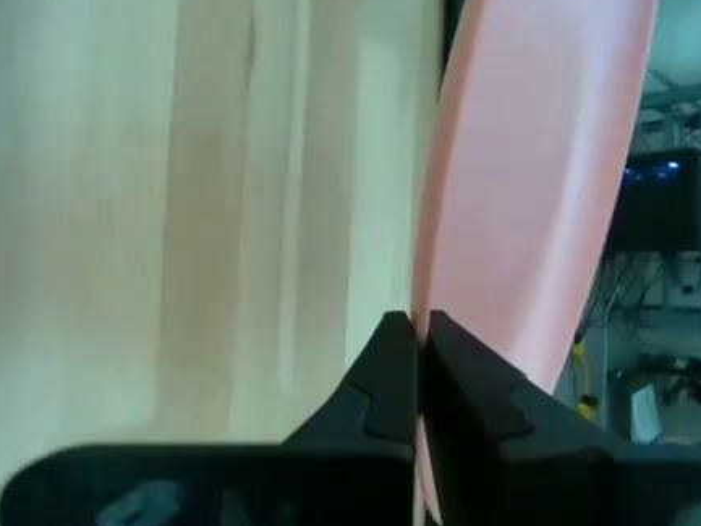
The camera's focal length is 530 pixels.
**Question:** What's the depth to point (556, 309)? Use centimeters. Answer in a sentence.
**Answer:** It's 17.5 cm away.

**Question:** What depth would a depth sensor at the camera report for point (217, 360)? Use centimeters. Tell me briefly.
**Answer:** About 32.6 cm from the camera.

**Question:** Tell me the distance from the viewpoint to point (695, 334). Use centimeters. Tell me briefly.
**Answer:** Depth: 323.5 cm.

